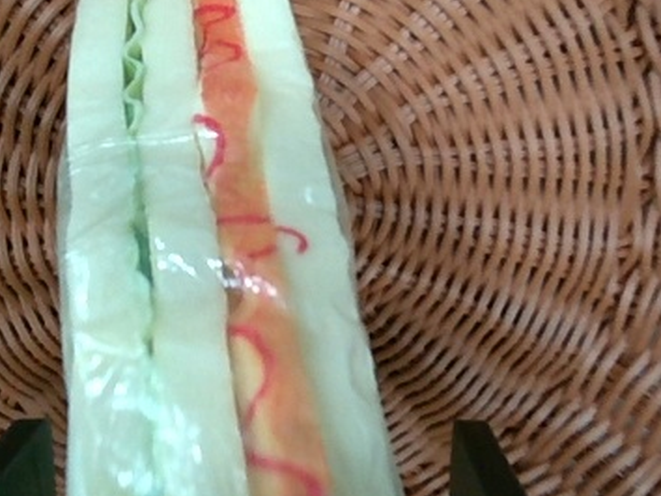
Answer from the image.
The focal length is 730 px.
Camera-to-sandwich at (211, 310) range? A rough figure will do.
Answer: 12 cm
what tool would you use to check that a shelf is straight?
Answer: a spirit level
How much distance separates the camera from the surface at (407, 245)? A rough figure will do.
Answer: 21 cm
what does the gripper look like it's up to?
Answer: it looks like it's either about to pick up a wrapped sandwich or has just put it down.
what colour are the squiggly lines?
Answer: the squiggly lines are red.
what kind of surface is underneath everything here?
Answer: it's a woven wicker surface, like the inside of a basket.
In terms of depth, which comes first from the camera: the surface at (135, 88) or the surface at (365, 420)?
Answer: the surface at (365, 420)
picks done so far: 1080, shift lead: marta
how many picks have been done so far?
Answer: 1080 picks
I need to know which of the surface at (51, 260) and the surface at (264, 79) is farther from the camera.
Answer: the surface at (51, 260)
